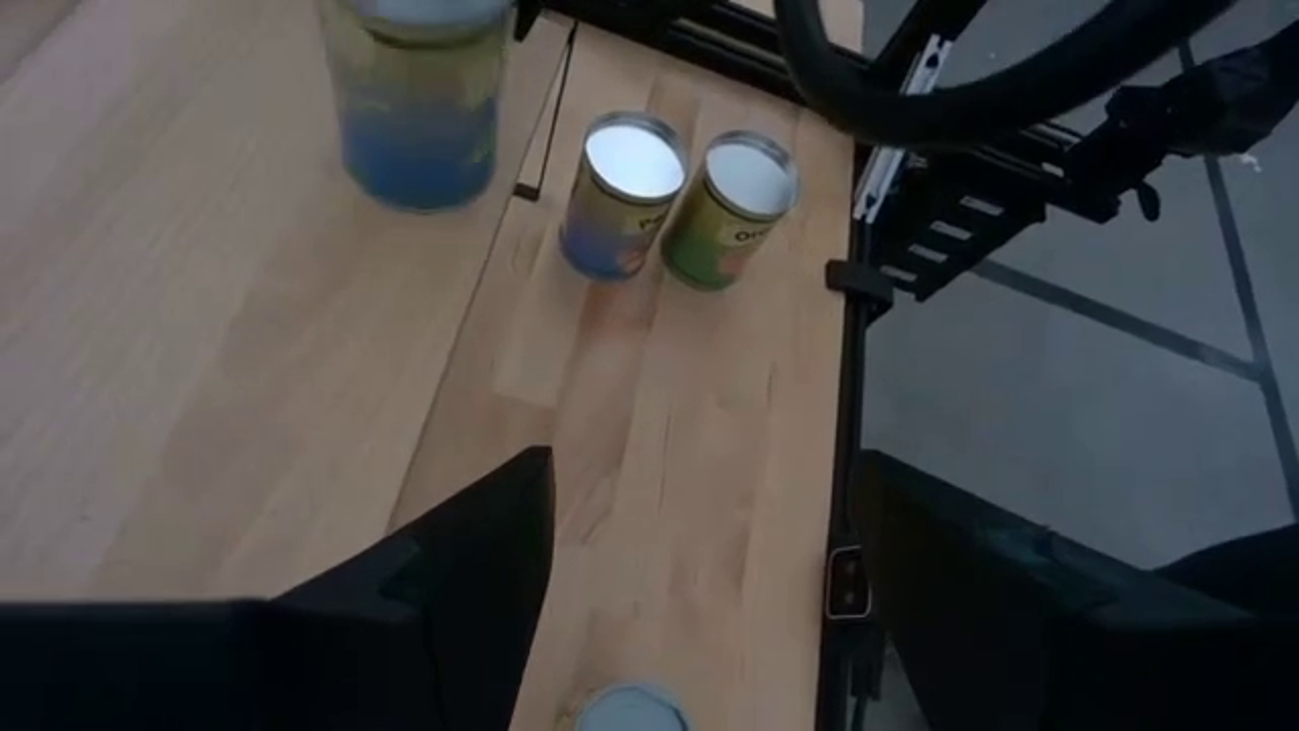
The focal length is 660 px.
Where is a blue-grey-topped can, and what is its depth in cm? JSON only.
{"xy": [413, 49], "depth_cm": 21.9}
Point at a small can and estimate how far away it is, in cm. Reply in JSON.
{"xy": [630, 183], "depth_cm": 39.7}
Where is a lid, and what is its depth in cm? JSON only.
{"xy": [634, 699], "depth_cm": 32.9}
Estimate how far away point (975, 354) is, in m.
1.566
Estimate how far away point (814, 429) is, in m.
0.481
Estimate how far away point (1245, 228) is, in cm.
209.6
